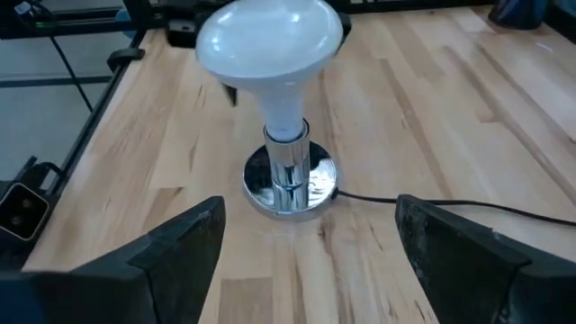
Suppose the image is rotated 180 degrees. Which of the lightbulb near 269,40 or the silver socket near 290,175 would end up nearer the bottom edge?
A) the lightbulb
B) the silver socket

A

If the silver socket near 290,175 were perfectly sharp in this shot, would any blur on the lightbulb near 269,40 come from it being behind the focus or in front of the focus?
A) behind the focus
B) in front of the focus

B

